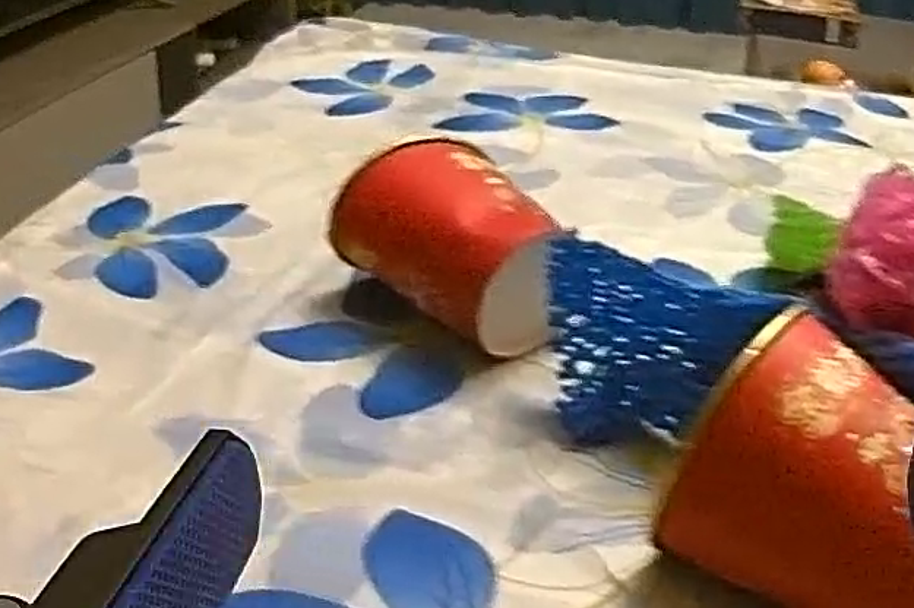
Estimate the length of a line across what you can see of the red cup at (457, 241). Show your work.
True size: about 6.2 cm
Edges: (416, 306), (502, 172)
Size in pixels = sqrt((502 - 416)^2 + (306 - 172)^2) = 159 px
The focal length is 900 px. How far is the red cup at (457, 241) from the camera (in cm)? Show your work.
Distance = focal length * true size / size in pixels = 900 * 6.2 / 159 = 35.1 cm
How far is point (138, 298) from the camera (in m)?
0.344
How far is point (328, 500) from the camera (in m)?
0.254
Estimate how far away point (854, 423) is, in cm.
20.6
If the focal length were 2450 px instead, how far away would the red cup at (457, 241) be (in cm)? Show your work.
Distance = focal length * true size / size in pixels = 2450 * 6.2 / 159 = 95.5 cm
